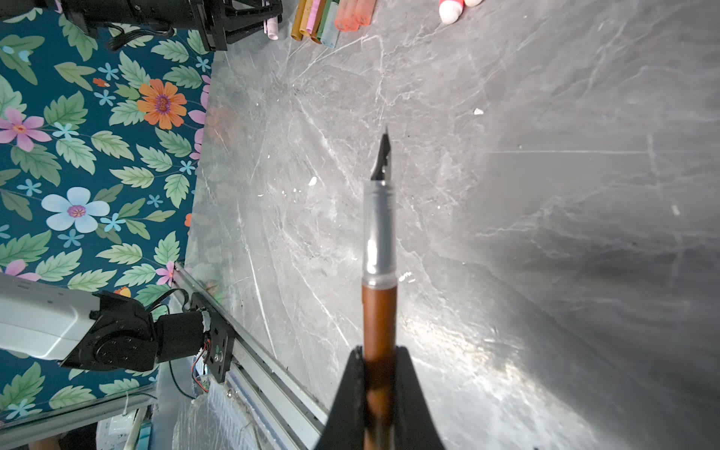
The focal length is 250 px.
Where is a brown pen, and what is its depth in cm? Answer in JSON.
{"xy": [378, 258], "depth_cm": 7.4}
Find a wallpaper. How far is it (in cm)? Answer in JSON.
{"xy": [103, 114], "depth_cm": 53.9}
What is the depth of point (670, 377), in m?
0.098
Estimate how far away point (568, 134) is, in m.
0.128
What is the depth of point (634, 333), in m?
0.105
